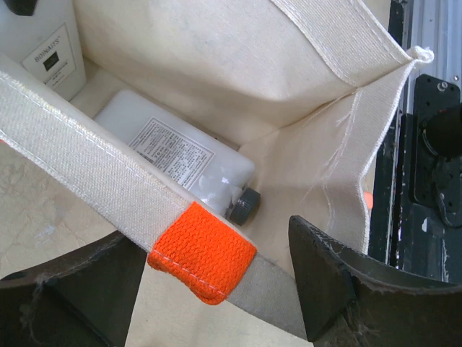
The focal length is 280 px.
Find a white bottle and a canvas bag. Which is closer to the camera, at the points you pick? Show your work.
White bottle: pixel (215, 173), depth: about 26.1 cm
Canvas bag: pixel (297, 81), depth: about 20.9 cm
Comparison: 20.9 < 26.1
Closer to the camera: canvas bag
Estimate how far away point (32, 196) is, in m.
0.285
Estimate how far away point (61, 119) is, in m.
0.116
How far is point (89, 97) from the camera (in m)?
0.301
